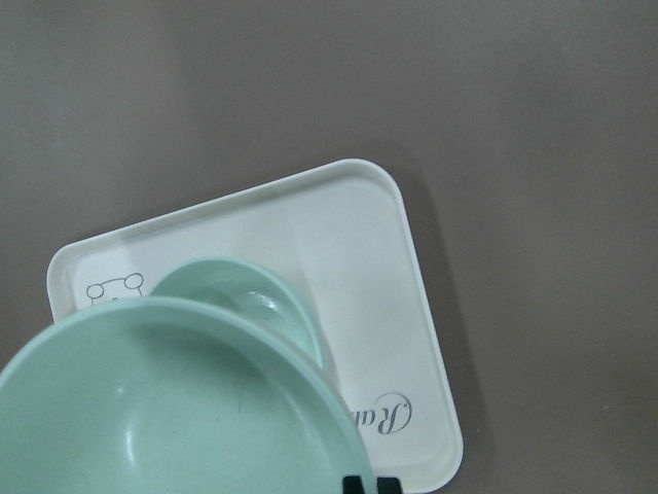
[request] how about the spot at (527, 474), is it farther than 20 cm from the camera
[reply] Yes
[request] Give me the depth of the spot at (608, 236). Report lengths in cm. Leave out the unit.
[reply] 27.2
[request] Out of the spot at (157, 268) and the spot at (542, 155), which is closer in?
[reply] spot at (542, 155)
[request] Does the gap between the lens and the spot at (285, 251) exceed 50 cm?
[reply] No
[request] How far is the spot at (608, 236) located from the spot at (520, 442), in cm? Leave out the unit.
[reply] 13.5
